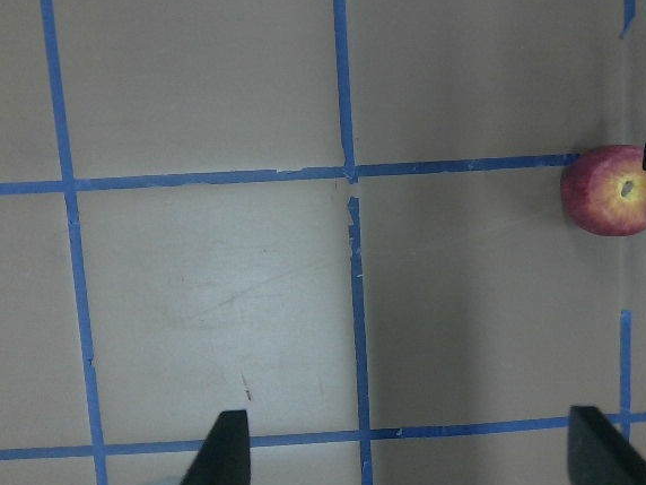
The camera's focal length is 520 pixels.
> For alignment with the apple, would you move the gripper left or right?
right
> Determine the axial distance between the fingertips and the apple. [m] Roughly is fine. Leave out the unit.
0.24
